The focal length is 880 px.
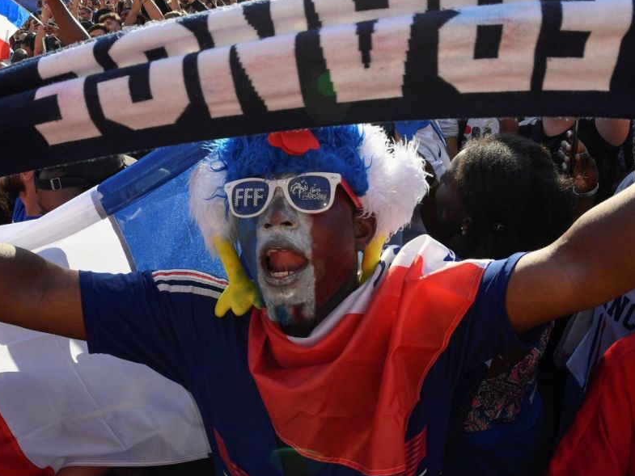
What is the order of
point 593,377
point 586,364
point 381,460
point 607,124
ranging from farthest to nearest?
point 607,124, point 586,364, point 593,377, point 381,460

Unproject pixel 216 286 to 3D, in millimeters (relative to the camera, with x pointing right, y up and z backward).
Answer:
(-247, -119, -2177)

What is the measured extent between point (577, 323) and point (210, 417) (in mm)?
1377

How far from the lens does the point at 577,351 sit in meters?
2.81

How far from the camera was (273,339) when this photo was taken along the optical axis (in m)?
2.03

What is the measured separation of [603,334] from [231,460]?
1.35m

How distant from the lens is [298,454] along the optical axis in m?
2.01

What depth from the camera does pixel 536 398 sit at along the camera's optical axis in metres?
2.66

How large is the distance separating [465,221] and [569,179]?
0.44m

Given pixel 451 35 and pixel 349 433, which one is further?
pixel 349 433

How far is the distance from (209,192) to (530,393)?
1.14m

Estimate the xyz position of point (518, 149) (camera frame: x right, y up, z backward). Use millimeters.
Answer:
(673, 296, -2897)

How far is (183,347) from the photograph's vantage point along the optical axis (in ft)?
7.12

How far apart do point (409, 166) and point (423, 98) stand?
1.91 ft

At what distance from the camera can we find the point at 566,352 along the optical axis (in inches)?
117

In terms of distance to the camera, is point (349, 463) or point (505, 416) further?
point (505, 416)

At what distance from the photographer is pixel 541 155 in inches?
115

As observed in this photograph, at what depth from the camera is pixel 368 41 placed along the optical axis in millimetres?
1621

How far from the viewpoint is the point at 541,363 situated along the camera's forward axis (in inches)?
116

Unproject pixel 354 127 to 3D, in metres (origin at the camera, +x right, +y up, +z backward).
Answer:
(0.09, 0.27, -2.11)

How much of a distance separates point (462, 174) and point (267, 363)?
117 cm

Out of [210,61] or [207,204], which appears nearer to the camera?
[210,61]

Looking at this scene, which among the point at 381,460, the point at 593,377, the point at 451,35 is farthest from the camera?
the point at 593,377
